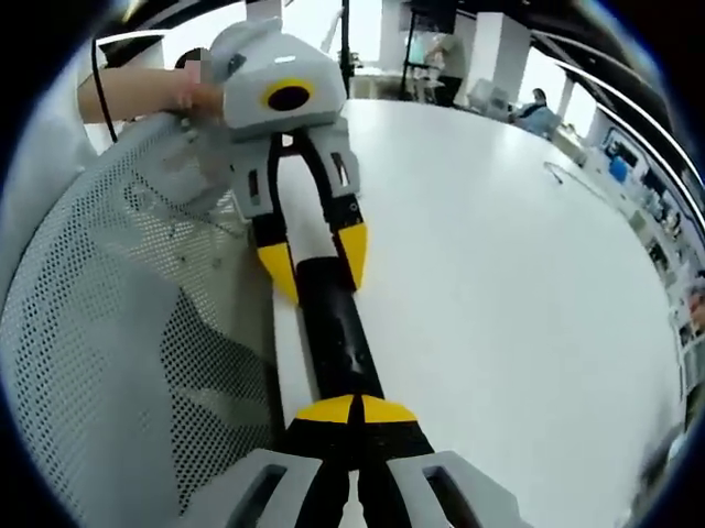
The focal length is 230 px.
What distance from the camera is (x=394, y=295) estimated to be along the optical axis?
178 millimetres

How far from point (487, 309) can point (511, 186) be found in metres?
0.267

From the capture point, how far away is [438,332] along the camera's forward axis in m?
0.160

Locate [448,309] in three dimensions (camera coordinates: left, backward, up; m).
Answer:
(-0.075, -0.171, -0.021)

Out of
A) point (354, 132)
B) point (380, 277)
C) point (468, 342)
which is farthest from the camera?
point (354, 132)

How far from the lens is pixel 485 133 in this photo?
0.460 metres

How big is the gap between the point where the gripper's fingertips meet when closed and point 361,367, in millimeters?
9

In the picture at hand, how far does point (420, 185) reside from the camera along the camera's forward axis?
0.267 m

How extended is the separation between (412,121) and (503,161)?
0.227 metres

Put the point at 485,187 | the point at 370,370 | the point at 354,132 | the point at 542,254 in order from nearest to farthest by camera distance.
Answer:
the point at 370,370 < the point at 542,254 < the point at 485,187 < the point at 354,132

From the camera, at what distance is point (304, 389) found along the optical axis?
13.6cm

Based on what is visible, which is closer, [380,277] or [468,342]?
[468,342]

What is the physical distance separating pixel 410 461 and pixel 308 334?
0.113 metres

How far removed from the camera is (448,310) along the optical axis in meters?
0.171

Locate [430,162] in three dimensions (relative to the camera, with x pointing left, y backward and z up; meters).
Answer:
(-0.118, -0.309, 0.186)

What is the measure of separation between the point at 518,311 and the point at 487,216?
0.130m

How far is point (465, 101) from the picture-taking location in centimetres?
183.6

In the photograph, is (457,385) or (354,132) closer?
(457,385)

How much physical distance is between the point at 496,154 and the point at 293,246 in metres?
0.464

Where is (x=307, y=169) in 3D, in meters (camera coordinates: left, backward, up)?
(0.060, -0.282, 0.151)

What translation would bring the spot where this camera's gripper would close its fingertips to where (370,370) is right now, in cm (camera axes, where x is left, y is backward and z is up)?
(0.1, -0.6, 0.3)

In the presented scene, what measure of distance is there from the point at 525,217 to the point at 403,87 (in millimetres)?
2133

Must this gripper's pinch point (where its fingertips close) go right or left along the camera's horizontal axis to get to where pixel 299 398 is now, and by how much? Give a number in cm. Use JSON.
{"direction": "left", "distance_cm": 4.5}

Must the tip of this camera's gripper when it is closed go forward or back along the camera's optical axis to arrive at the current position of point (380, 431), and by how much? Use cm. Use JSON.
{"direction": "back", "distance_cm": 5.8}

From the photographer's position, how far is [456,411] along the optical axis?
0.128 m

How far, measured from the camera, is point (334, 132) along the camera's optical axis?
13.5cm

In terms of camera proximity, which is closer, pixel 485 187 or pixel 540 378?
pixel 540 378
